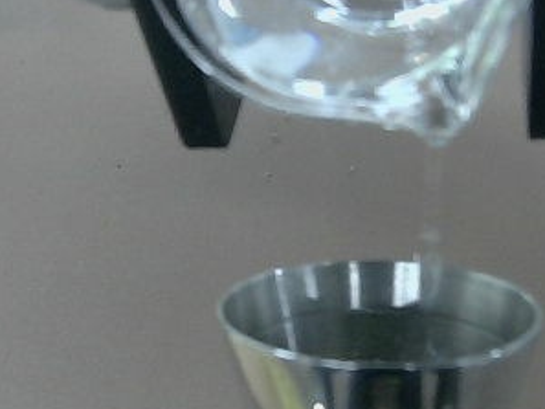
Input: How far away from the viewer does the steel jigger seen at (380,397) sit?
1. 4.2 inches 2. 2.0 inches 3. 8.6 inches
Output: 1.
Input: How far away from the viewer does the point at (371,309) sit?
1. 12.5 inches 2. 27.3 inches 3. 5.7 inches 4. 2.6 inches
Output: 3.
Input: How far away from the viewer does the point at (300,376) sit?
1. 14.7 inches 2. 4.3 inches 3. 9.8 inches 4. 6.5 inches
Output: 2.
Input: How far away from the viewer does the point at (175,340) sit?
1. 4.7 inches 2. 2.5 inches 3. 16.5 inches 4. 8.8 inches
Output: 3.
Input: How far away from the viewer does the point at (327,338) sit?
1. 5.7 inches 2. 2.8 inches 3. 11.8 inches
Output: 1.
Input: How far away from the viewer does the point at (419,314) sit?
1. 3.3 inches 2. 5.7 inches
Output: 2.
